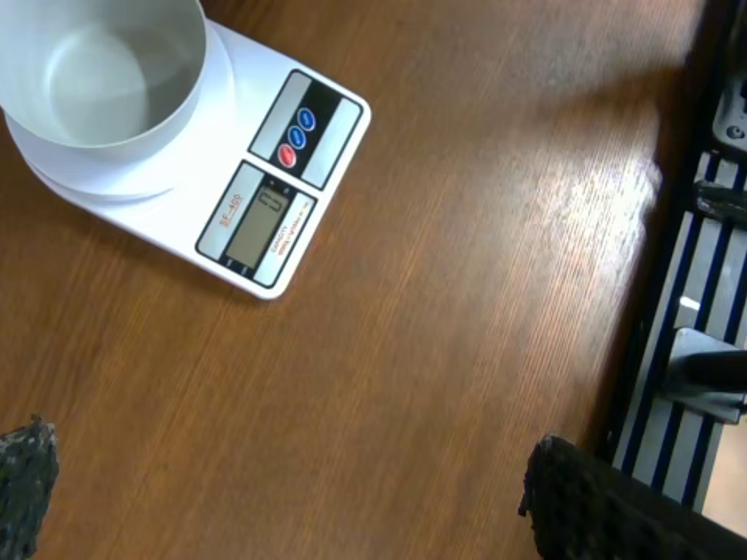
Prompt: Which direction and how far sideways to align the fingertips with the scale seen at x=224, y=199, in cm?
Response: Left: 4.7 cm.

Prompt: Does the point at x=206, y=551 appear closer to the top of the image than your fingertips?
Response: No.

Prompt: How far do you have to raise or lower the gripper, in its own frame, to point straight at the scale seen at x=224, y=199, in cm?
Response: Down: 2.3 cm.

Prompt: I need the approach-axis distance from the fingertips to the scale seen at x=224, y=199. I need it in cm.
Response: 24.1 cm.

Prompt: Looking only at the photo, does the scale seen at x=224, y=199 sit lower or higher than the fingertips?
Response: Higher.

